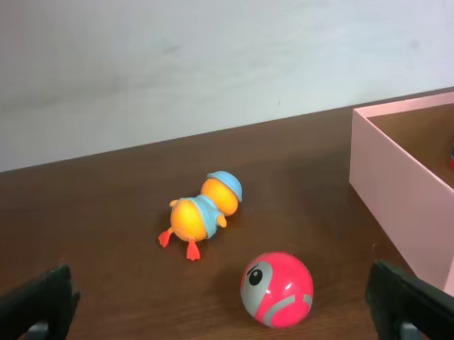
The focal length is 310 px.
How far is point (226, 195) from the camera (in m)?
0.372
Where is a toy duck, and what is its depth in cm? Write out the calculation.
Pixel: (221, 188)
Endpoints: (207, 175), (238, 204)
Apparent span = √((238 - 207)² + (204 - 175)²) = 42 px
Real span ≈ 5.4 cm
Distance from the camera = focal length × real span / apparent span = 310 × 5.4 / 42 = 39.9 cm
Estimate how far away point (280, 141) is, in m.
0.545
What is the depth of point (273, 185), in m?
0.431
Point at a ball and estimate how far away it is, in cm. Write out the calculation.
Pixel: (276, 291)
Endpoints: (241, 289), (312, 289)
Apparent span = 312 - 241 = 71 px
Real span ≈ 5.4 cm
Distance from the camera = focal length × real span / apparent span = 310 × 5.4 / 71 = 23.6 cm
